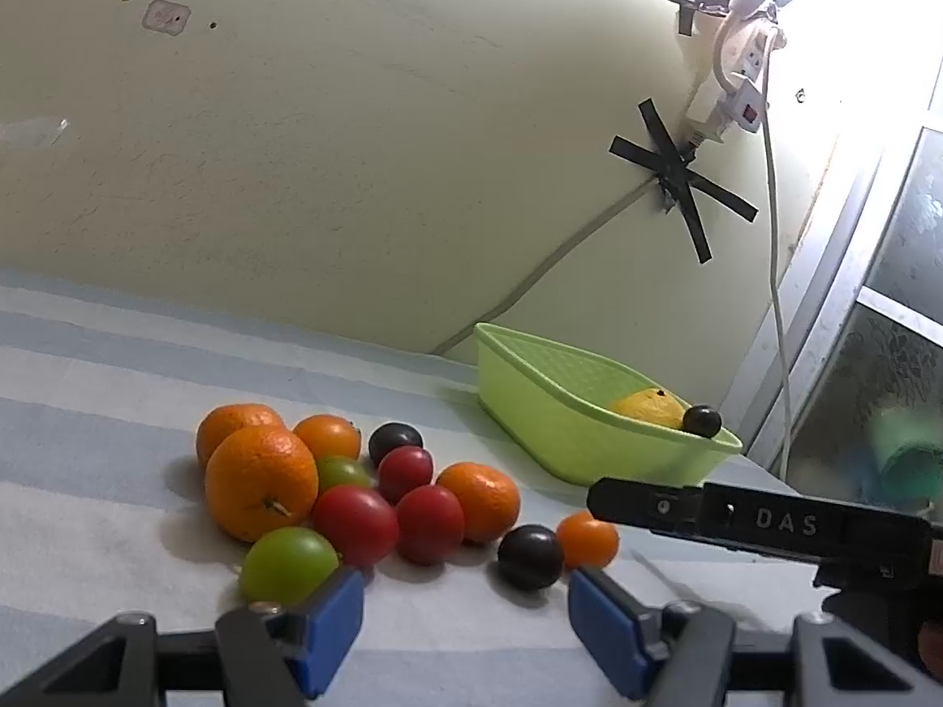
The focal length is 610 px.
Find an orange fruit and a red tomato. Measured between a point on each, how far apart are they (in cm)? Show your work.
Orange fruit: at (259, 483), depth: about 19.1 cm
Red tomato: at (349, 516), depth: about 20.4 cm
Gap across the image: about 3.1 cm
Depth gap = 20.4 - 19.1 = 1.3 cm
Straight-line distance = sqrt(gap across the image^2 + depth gap^2) = sqrt(3.1^2 + 1.3^2) = 3.4 cm
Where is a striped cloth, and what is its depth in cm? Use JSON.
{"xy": [6, 476], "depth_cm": 17.2}
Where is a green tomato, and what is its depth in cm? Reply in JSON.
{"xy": [290, 560], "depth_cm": 17.1}
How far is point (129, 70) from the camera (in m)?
0.34
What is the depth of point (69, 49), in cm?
30.3
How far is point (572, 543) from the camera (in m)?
0.26
